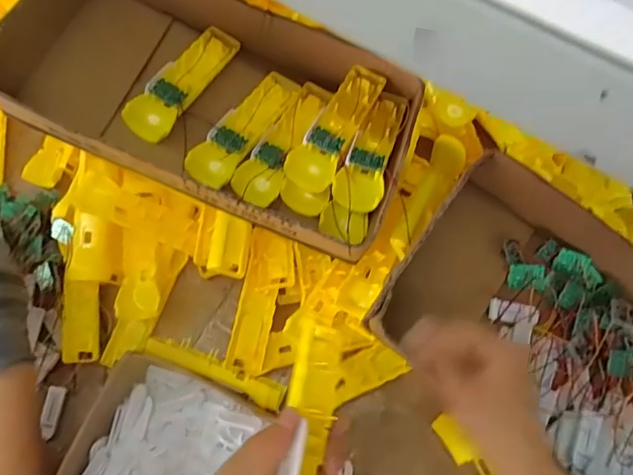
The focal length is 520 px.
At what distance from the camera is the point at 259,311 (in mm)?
592

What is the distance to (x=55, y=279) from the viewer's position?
0.617m

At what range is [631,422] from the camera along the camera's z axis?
513mm

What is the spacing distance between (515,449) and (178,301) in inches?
16.60

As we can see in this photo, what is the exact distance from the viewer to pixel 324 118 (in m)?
0.551

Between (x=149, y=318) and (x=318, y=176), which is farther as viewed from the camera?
(x=149, y=318)

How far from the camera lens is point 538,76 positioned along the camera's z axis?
0.527 feet

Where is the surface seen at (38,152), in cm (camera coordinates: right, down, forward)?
(-36.4, -11.2, 67.7)

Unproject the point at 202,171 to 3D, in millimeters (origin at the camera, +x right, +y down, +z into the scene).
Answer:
(-121, -71, 550)

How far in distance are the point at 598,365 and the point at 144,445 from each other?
486 mm

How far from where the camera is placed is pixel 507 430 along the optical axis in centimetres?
36.2

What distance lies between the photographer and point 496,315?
21.13 inches

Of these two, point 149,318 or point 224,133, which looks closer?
point 224,133

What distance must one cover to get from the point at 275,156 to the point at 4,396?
0.347m

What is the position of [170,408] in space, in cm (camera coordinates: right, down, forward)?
(-16.1, 18.9, 57.0)

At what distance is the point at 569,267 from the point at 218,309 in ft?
1.310

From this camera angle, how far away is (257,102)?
58.0cm

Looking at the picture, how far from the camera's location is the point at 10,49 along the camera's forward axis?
1.694ft

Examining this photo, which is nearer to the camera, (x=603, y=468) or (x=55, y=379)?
(x=603, y=468)

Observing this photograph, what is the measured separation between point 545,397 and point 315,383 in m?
0.270

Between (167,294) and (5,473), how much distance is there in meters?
0.231
